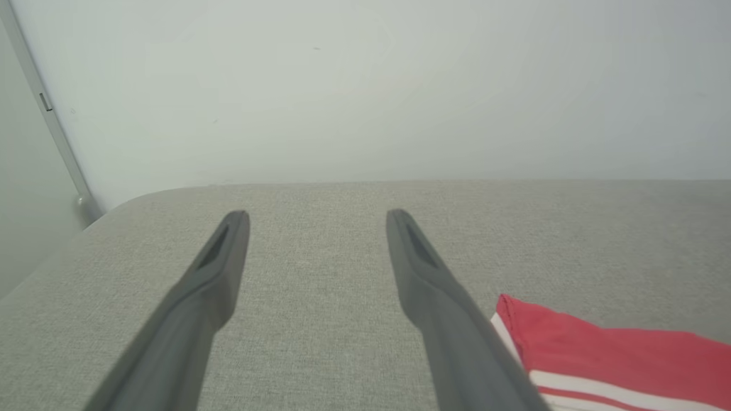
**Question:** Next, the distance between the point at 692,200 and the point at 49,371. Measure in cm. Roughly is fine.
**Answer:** Approximately 65 cm.

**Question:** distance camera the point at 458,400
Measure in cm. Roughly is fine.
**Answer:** Approximately 6 cm.

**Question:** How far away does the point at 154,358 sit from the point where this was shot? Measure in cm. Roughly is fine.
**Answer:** Approximately 6 cm.

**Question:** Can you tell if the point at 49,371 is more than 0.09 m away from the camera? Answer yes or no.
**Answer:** Yes.

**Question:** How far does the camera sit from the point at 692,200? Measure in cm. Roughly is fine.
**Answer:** Approximately 42 cm.

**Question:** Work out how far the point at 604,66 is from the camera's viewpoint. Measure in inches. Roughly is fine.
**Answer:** Approximately 24 in.

